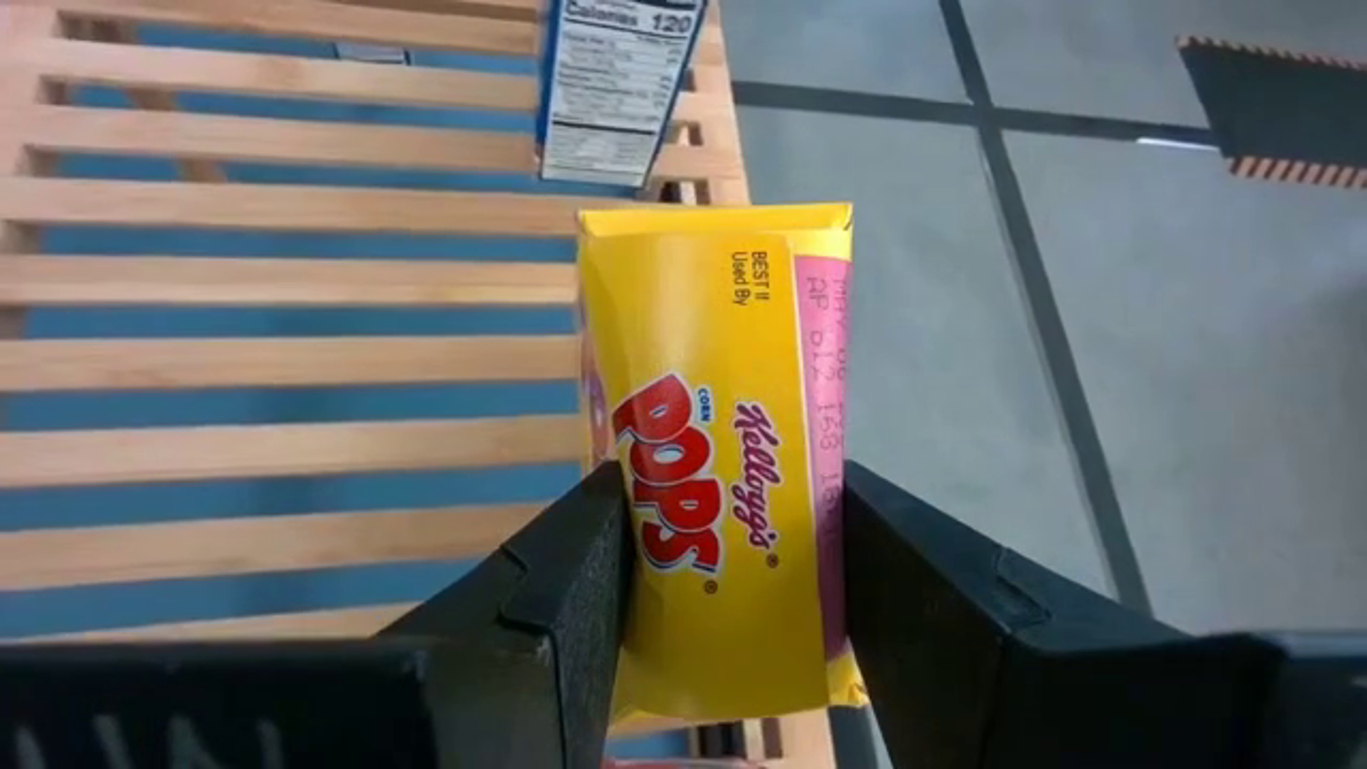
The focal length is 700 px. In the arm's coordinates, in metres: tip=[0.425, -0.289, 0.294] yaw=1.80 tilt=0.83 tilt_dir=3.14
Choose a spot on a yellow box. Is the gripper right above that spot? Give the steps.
Yellow box: pixel (714, 385)
Where the gripper would land: (746, 500)
Gap right in the image ≈ -0.011 m
Gap up in the image ≈ 0.009 m
Image right, in the arm's axes = (cos(yaw), sin(yaw)) = (cos(1.80), sin(1.80)) = (-0.227, 0.974)
Image up, in the arm's axes = (-sin(yaw), cos(yaw)) = (-0.974, -0.227)
Move = gap right × image right + gap up × image up = -0.011 × (-0.227, 0.974) + 0.009 × (-0.974, -0.227) = (-0.006, -0.013) m
Goal = tip + move = (0.425, -0.289) + (-0.006, -0.013) = (0.419, -0.302) m
Distance to move = √((-0.006)² + (-0.013)²) = 0.014 m
Lined up (within 0.02 m)? 0.014 < 0.02, so yes
